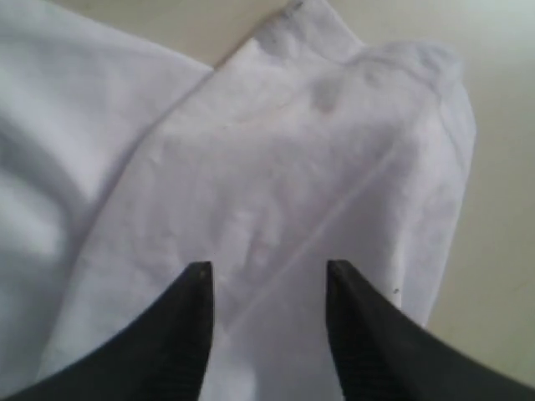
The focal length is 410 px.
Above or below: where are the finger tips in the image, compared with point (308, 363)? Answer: above
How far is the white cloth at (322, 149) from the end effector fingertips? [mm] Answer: approximately 112 mm
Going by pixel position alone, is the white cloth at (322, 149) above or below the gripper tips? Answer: above
